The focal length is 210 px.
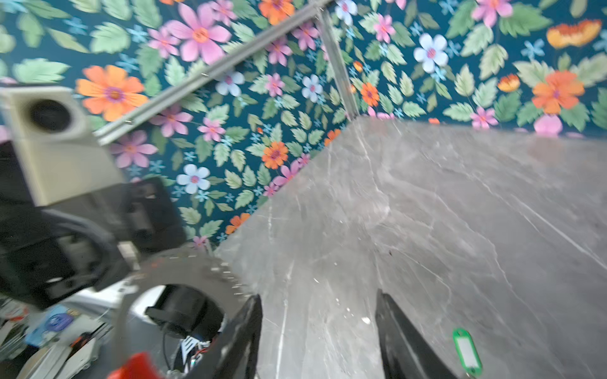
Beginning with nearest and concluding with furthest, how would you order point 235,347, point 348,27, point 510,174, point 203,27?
point 235,347, point 510,174, point 203,27, point 348,27

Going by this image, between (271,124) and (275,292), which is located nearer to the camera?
(275,292)

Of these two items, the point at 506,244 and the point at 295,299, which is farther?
the point at 295,299

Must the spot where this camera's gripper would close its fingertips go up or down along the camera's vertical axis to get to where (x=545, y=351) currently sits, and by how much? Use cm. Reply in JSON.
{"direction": "down", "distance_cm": 14.1}

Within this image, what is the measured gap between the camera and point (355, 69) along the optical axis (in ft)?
2.57

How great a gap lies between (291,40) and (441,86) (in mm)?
492

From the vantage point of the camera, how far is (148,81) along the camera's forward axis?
1.763 feet

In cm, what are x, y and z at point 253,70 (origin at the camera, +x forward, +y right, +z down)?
(67.5, -20.6, -33.5)

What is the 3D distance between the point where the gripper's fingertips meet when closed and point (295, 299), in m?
0.39

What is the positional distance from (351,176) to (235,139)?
0.40 metres

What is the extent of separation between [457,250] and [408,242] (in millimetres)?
80

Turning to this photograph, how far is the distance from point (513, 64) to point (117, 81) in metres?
0.90

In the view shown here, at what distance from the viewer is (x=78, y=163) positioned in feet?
0.53

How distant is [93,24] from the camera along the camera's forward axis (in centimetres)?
46.3

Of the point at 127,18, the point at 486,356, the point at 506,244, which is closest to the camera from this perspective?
the point at 486,356

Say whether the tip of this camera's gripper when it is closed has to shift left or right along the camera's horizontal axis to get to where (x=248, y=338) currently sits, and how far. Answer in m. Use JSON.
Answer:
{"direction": "left", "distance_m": 0.025}

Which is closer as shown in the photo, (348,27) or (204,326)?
(204,326)

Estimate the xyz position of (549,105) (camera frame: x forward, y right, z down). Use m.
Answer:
(0.450, 0.488, -0.154)

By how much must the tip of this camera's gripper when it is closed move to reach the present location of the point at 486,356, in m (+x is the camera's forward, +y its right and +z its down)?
(0.179, 0.216, 0.159)

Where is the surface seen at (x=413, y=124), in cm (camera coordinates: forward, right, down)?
(68.4, 30.5, -17.6)

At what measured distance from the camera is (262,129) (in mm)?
743

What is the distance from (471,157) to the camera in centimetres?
49.8

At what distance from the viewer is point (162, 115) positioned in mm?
575

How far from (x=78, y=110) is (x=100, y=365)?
2.294 ft

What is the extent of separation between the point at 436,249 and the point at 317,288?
0.24 m

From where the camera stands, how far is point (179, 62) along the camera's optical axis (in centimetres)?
56.3

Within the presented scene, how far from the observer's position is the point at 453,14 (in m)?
0.48
